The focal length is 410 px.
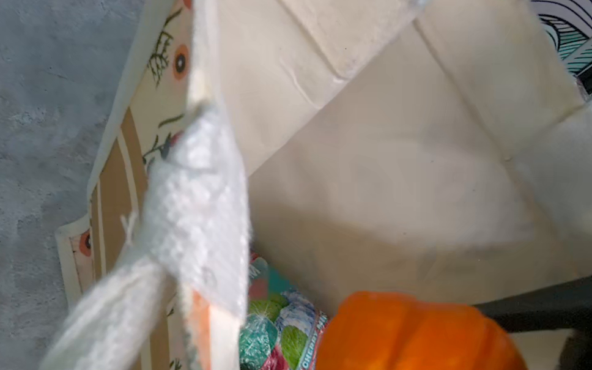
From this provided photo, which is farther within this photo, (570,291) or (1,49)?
(1,49)

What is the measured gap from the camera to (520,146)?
18.8 cm

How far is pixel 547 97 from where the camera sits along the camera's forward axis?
17.9 centimetres

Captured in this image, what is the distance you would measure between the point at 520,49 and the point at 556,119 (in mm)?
30

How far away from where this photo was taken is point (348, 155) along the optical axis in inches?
9.12

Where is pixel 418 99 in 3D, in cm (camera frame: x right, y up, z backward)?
(5.0, 3.1, -19.4)

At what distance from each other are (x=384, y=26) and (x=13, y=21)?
403mm

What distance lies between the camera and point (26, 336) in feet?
0.89

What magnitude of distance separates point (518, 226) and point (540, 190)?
0.02 m

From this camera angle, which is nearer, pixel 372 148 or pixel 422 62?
pixel 422 62

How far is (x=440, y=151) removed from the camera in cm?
20.4

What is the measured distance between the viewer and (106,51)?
1.454ft

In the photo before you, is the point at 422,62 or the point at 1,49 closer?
the point at 422,62

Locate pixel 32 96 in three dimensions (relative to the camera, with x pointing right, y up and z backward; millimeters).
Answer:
(-248, 77, -372)

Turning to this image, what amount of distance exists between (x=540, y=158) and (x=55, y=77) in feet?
1.32

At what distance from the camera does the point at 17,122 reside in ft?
1.15

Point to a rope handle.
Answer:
[98, 346]

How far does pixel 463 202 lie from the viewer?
0.686 ft
